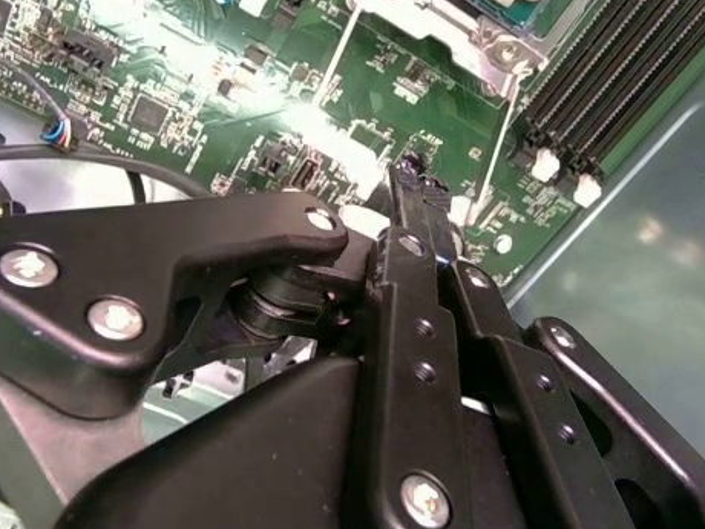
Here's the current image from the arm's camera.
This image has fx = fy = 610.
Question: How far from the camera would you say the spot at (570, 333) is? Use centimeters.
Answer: 12.5

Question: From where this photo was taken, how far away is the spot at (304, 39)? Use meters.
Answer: 0.204

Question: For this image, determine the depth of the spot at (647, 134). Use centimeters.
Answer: 22.2

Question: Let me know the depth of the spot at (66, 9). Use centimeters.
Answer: 19.7

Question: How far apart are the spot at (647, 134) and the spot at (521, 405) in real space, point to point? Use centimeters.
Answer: 17.3

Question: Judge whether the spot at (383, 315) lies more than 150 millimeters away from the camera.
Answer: no

